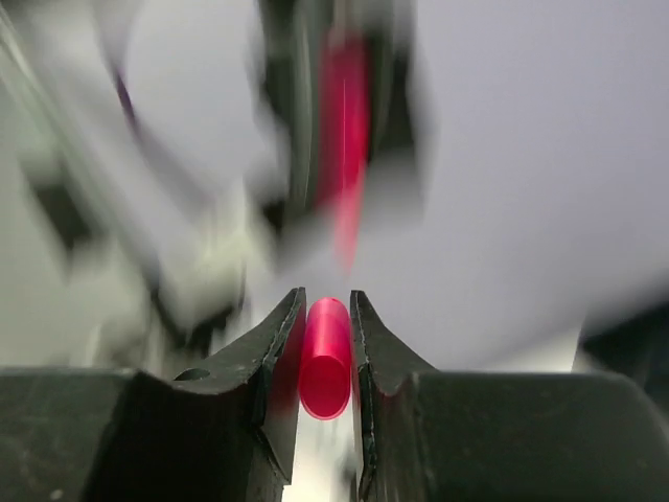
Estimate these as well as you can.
(1) Work out how far the point at (524, 173) is from the camera's viewpoint.
Solution: 48.3 cm.
(2) Work out how far the point at (381, 347) is from the camera's viewpoint.
Solution: 9.1 cm.
(3) Work out how far the point at (176, 210) is from the camera's viewpoint.
Solution: 48.8 cm.
(4) Work out how far the point at (579, 482) is from the camera's viewpoint.
Solution: 2.9 cm.
